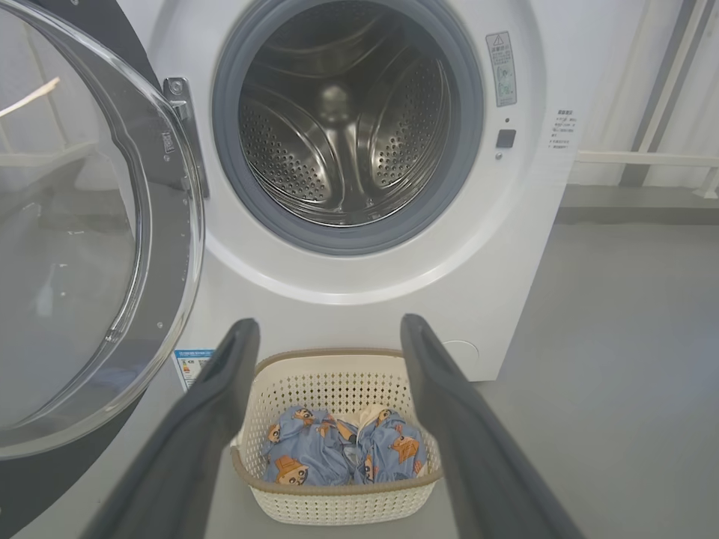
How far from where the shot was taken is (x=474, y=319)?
2.024 ft

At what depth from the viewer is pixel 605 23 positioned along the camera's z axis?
0.400 m

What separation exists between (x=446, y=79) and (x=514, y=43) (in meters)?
0.080

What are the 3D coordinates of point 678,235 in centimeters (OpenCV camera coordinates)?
(112.5, -12.1, 133.3)

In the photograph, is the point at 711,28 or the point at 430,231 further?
the point at 711,28

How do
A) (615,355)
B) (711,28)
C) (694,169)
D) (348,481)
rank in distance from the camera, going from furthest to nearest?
(694,169)
(711,28)
(615,355)
(348,481)

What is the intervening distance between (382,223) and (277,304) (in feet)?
0.646

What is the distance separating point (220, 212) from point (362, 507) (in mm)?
402

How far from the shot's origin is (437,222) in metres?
0.535

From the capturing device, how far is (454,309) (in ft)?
1.973

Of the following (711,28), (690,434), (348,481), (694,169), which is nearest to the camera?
(348,481)

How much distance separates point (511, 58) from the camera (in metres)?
0.424

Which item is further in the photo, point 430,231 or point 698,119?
point 698,119

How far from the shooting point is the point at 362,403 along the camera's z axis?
64.0cm

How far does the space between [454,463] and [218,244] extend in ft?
1.577

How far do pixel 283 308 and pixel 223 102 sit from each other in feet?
0.966

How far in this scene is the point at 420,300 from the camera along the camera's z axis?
1.912ft

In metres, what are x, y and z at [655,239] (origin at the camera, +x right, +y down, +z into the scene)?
(1.026, -0.105, 1.311)

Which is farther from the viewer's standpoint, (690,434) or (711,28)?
(711,28)

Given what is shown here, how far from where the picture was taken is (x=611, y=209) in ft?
4.605

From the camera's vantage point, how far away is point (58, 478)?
274 millimetres

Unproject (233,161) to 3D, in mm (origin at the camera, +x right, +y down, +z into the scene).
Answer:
(-154, -132, 442)

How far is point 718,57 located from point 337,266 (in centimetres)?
150.0
